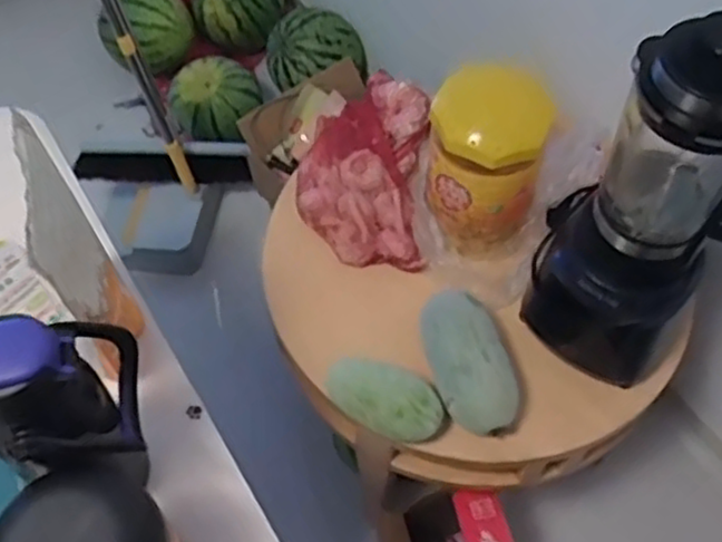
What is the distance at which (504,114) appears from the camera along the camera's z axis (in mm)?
914

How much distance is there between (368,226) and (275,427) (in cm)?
75.5

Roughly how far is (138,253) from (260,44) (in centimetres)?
60.7

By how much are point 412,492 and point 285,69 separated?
3.345ft

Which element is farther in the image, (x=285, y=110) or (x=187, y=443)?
(x=285, y=110)

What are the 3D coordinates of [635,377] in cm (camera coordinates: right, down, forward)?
(35.4, 13.7, 103.0)

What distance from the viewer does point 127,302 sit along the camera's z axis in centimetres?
73.4

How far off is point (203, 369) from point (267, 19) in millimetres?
810

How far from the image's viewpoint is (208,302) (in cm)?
167.2

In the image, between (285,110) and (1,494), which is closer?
(1,494)

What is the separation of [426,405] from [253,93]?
3.249 ft

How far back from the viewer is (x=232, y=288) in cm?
167.6

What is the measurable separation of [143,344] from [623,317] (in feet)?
1.75

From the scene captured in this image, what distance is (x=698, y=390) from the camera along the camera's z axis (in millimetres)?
1378

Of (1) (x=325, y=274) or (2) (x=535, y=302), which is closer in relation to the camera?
(2) (x=535, y=302)

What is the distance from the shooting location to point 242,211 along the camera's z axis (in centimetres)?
164.8

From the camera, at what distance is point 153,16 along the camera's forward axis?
176.2cm

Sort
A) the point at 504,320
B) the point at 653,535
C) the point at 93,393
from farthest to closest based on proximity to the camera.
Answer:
the point at 653,535 → the point at 504,320 → the point at 93,393

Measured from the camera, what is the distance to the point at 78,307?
616 mm

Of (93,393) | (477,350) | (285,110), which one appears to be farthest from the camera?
(285,110)

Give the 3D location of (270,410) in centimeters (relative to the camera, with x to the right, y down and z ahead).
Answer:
(-19.1, 29.4, 170.7)

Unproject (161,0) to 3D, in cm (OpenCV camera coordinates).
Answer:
(-44.3, -59.9, 175.2)

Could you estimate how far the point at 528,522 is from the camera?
1.41 meters
